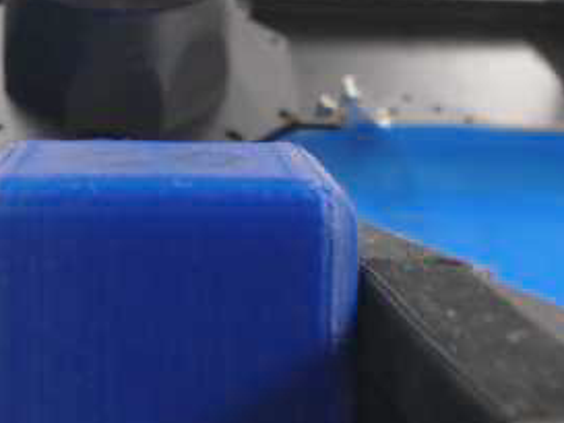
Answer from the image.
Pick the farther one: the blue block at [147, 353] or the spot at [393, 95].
The spot at [393, 95]
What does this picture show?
It shows a close-up of a blue plastic-looking block with bevelled edges, next to a dark, scuffed bar, with a blurry background behind.
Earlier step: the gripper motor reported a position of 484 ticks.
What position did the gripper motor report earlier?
484 ticks
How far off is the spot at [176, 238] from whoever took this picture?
134 mm
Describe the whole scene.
A blue block with a smooth front and bevelled edges fills the lower left, with a dark, dusty bar beside it on the right. Behind them, out of focus, are a large black rounded object, a bright blue surface and a few small shiny bits near a grey area.
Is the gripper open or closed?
Can't tell from this view.
